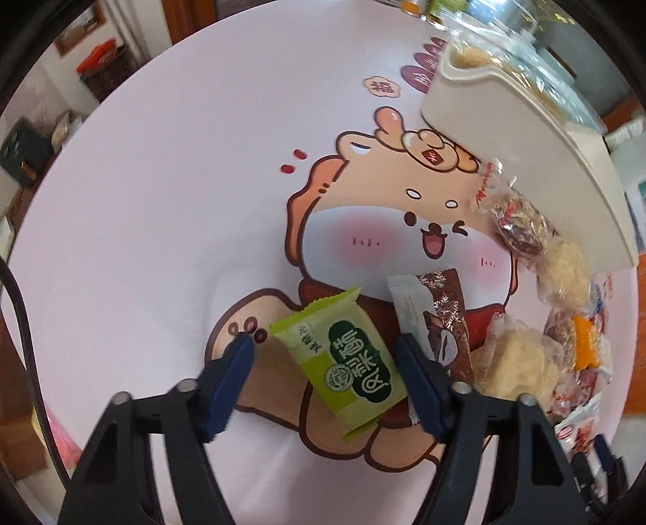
- At what distance from the camera does the green snack packet located at <347, 359> appear? (Unit: cm)
- Somewhere near 10.9 centimetres.
- Point <475, 99> is how far from the camera? (Unit: cm)
- Roughly 11.7 centimetres from the viewpoint.
- For point <345, 465> and point <302, 68>, whose distance to the camera is larger?
- Looks like point <302, 68>.
- Distance from camera: which is greater, point <517, 342> or point <286, 149>?
- The farther one is point <286, 149>.
- Tell me the distance from the camera to point <442, 204>. (Unit: cm)
- Roughly 15.5 centimetres.
- Say the depth of point <382, 255>. (Unit: cm)
- 14.1 centimetres from the camera.
